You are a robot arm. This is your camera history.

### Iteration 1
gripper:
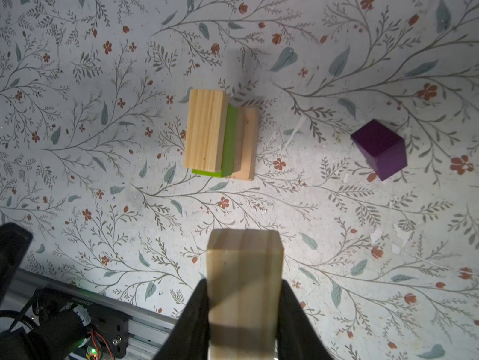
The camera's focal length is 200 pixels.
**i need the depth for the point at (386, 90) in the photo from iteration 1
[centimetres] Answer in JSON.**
{"estimate_cm": 21}

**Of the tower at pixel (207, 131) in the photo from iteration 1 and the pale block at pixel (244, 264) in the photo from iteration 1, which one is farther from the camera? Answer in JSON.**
{"estimate": "tower"}


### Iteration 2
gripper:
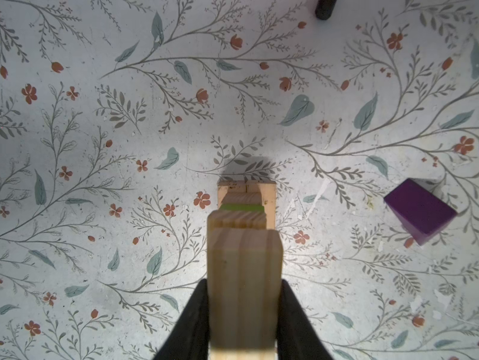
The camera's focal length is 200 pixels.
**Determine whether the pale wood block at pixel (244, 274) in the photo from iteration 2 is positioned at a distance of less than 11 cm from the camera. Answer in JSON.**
{"estimate": true}

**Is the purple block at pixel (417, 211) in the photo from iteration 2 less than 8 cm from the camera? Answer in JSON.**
{"estimate": false}

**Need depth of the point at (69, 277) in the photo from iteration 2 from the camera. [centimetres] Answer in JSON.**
{"estimate_cm": 23}

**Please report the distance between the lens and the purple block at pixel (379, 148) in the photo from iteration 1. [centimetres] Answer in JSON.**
{"estimate_cm": 19}

